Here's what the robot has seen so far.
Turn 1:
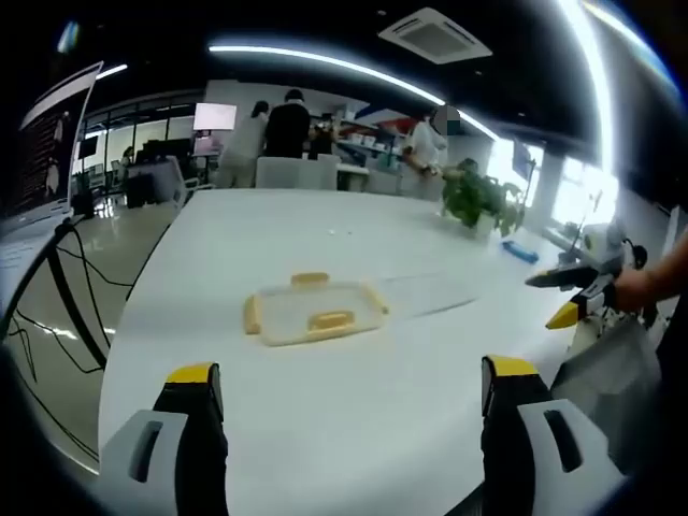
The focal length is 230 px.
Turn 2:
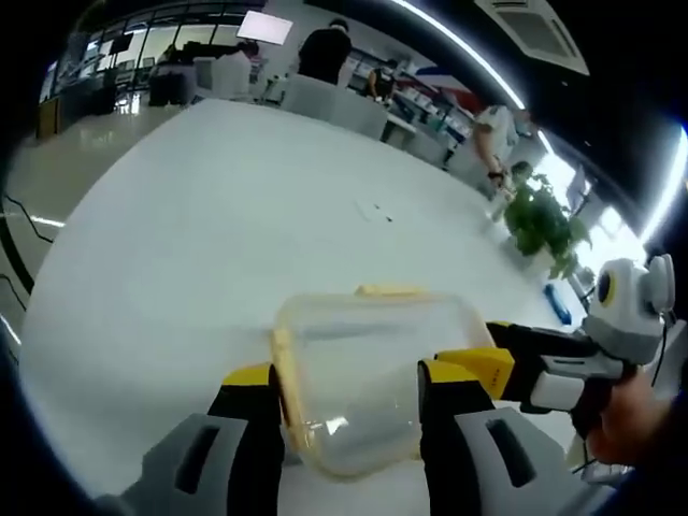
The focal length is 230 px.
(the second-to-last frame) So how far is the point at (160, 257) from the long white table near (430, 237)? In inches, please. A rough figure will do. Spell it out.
Thirty-one inches.
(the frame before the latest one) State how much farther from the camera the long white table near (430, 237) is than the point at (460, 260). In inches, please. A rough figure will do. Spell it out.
Six inches.
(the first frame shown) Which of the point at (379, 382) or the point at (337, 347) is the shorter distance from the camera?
The point at (379, 382).
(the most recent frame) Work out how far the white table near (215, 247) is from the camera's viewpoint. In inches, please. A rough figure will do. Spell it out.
Eight inches.
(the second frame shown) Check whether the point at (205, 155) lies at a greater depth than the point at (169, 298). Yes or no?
Yes.
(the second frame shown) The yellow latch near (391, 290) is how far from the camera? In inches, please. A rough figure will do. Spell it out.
Seven inches.
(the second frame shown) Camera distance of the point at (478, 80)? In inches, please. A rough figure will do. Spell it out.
One hundred thirty inches.
